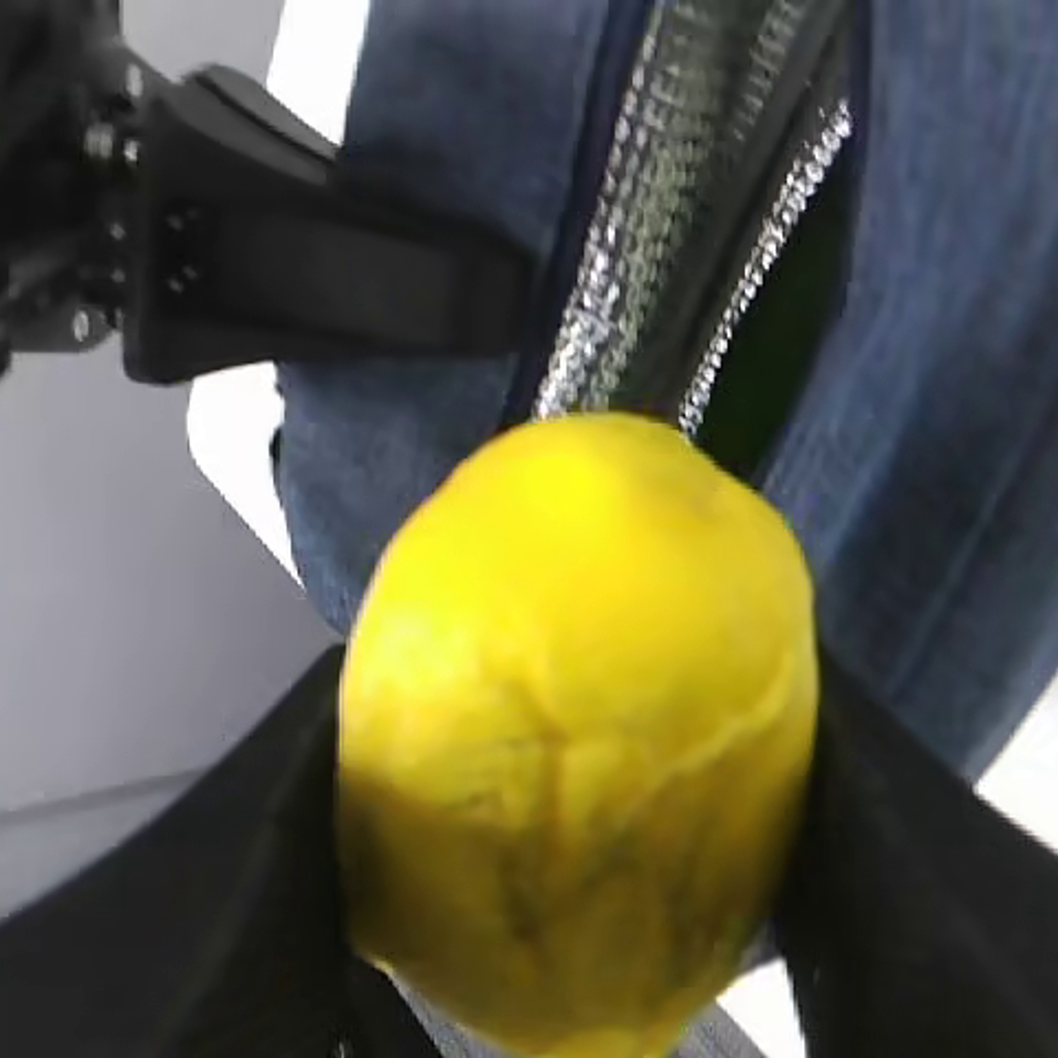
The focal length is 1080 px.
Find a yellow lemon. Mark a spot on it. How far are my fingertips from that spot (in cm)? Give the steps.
Where the fingertips would meet: at (567, 715), depth ≈ 12.1 cm
Yellow lemon: at (580, 715), depth ≈ 8.4 cm
Ahead = object depth - fingertip depth = 8.4 - 12.1 = -3.7 cm
Right of the fingertips ≈ 0.1 cm
Down from the fingertips ≈ -0.8 cm
Total distance = √(ahead² + right² + down²) = √((-3.7)² + 0.1² + (-0.8)²) = 3.8 cm
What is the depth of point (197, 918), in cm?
6.9
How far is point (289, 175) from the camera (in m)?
0.19
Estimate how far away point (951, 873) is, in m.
0.07
